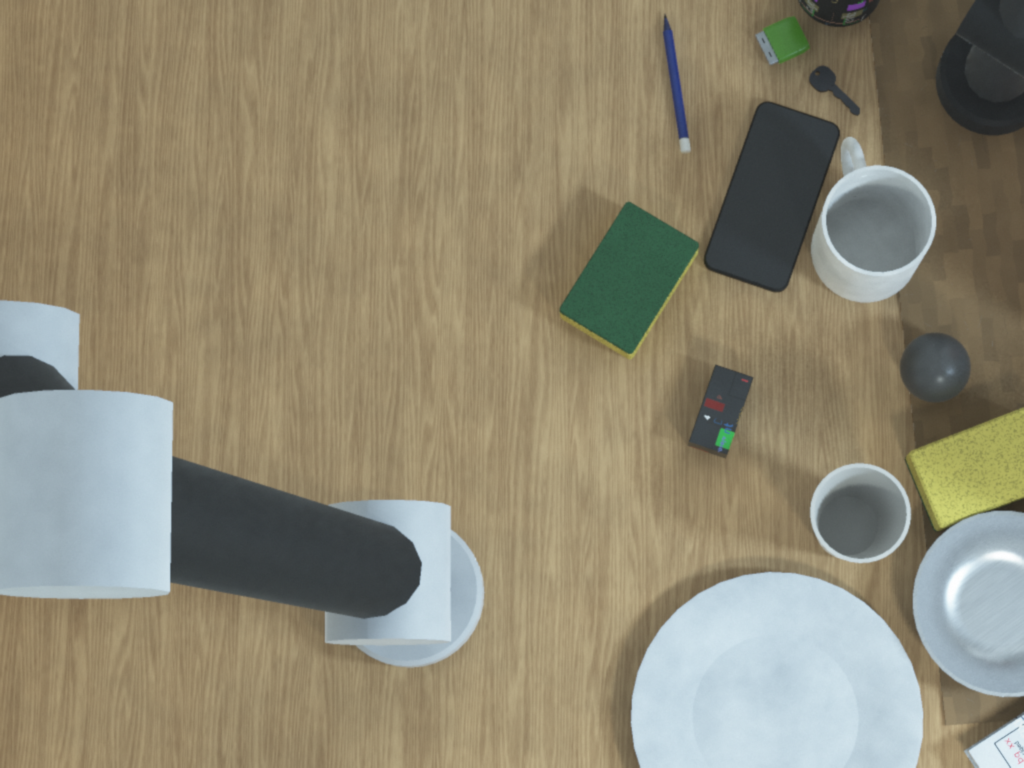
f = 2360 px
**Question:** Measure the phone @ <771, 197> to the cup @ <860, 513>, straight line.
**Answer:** approximately 0.27 meters

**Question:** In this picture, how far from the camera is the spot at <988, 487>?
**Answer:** approximately 1.88 meters

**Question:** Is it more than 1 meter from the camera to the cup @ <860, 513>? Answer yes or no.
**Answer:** yes

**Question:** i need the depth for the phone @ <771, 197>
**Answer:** approximately 1.96 meters

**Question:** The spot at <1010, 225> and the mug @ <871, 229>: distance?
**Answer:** approximately 0.11 meters

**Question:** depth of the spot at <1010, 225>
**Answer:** approximately 1.95 meters

